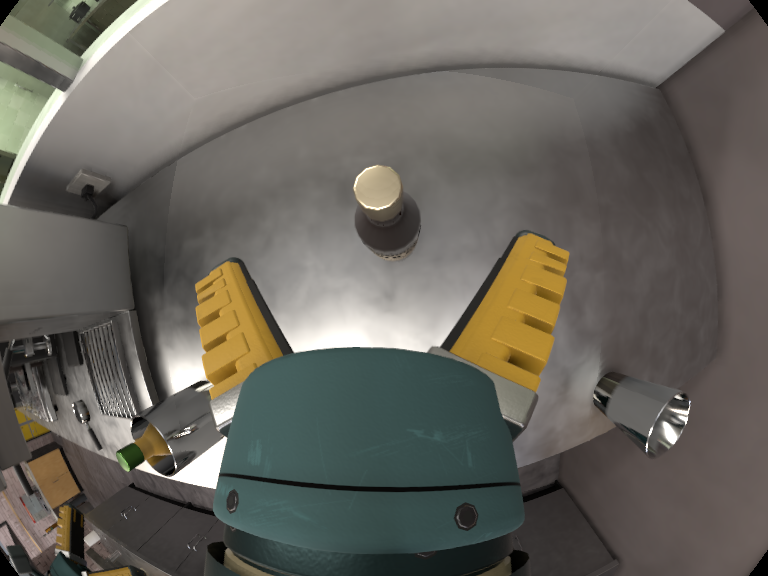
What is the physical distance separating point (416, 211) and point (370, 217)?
0.202ft

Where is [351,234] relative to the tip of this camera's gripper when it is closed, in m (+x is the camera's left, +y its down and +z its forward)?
(0.039, -0.062, 0.241)

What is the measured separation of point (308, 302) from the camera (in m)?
0.366

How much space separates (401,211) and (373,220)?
0.021 meters

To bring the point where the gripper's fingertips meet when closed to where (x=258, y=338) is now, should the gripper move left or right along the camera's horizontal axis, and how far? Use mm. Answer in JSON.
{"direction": "left", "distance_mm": 33}

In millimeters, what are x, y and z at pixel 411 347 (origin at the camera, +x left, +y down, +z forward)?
(-36, 77, 357)

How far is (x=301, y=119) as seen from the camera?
1.187 feet

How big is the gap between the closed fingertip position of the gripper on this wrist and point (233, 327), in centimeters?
6.3

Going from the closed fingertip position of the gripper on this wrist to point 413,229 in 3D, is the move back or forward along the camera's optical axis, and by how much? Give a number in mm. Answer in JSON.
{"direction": "forward", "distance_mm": 104}

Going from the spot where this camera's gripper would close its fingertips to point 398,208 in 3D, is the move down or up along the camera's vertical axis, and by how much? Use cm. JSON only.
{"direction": "up", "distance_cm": 4.1}

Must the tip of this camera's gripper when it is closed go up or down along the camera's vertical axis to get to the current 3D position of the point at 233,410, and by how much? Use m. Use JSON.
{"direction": "down", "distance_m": 0.036}

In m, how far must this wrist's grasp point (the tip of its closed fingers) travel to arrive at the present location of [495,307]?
0.058

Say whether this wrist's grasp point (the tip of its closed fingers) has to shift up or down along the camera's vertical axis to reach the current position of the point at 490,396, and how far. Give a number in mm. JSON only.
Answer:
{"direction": "down", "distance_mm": 29}

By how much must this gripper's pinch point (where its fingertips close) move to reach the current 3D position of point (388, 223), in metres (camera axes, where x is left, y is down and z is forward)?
(-0.006, -0.037, 0.074)

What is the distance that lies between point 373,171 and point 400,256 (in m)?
0.141

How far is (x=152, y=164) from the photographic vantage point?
0.375m

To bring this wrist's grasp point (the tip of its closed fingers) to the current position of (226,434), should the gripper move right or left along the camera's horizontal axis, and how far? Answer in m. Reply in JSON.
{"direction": "left", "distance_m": 0.035}

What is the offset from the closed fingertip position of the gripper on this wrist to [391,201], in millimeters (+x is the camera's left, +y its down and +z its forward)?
(-7, -40, 32)

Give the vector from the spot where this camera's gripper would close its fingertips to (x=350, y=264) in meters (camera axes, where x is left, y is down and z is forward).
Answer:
(0.040, -0.023, 0.242)

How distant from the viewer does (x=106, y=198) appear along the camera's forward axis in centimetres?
38.4
